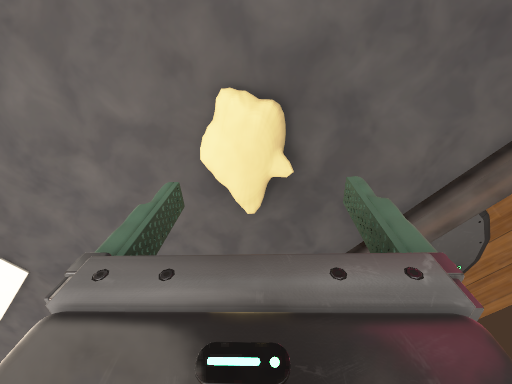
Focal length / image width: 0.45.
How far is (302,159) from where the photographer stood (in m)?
0.238

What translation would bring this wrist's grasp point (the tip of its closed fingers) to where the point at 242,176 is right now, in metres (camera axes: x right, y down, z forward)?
(-0.017, -0.015, 0.062)

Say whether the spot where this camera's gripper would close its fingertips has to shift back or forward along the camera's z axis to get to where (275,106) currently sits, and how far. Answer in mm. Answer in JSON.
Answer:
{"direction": "forward", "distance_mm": 37}

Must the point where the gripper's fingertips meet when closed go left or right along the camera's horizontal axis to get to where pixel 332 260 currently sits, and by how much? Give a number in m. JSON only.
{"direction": "right", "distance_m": 0.020}

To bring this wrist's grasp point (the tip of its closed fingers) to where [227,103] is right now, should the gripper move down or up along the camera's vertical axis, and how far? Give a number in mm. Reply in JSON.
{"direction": "up", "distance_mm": 75}

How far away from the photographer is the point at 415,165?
0.773ft

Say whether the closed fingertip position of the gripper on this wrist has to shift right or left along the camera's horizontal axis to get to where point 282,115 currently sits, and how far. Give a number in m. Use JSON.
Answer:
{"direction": "right", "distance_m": 0.019}

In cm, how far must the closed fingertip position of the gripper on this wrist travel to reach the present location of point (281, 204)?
10.4

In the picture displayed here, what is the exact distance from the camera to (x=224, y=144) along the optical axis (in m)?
0.217

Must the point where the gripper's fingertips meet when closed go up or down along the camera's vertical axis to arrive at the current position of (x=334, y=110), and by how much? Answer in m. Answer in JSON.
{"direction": "up", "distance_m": 0.074}

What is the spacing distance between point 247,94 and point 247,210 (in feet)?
0.378

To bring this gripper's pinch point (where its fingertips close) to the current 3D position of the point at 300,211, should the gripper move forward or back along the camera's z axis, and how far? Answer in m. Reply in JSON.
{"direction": "forward", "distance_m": 0.103}

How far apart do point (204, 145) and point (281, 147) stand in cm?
7.2

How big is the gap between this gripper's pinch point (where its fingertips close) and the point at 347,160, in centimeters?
11.7

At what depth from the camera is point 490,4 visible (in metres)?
0.175

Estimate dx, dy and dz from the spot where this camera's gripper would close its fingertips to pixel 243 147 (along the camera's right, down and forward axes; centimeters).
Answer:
(-1.5, -3.9, 4.6)

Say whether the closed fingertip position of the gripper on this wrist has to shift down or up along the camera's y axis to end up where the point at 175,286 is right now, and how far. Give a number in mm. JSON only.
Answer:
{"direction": "down", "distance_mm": 27}

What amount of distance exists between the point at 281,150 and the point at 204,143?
7.2 centimetres

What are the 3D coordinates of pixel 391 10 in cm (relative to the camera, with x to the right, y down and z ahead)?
(10.2, -13.7, 17.9)

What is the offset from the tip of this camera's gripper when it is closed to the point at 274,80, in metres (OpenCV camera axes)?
(0.012, -0.096, 0.042)
